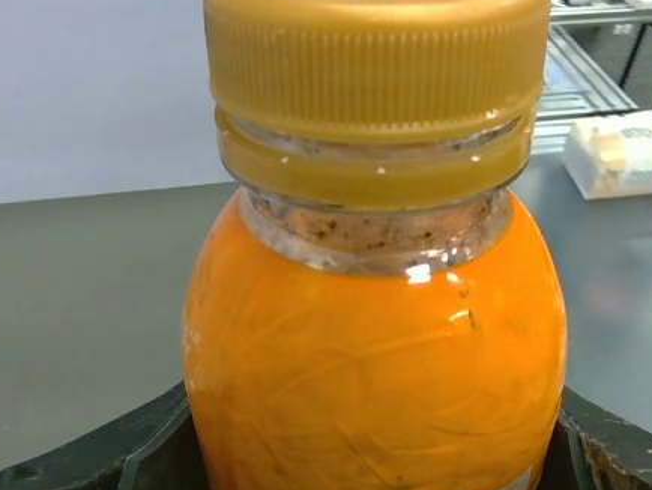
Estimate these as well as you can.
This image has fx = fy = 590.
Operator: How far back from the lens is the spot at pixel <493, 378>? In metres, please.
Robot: 0.073 m.
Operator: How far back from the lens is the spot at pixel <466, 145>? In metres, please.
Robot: 0.063 m.
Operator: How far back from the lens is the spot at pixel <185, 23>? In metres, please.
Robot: 0.719 m.
